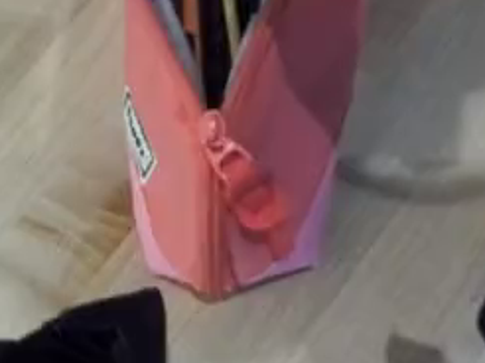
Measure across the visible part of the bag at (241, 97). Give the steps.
Real size: about 9.3 cm
Endpoints: (125, 97), (349, 97)
Size in the image = 349 - 125 = 224 px
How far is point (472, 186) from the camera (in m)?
0.329
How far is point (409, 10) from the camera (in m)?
0.354
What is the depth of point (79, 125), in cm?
34.3
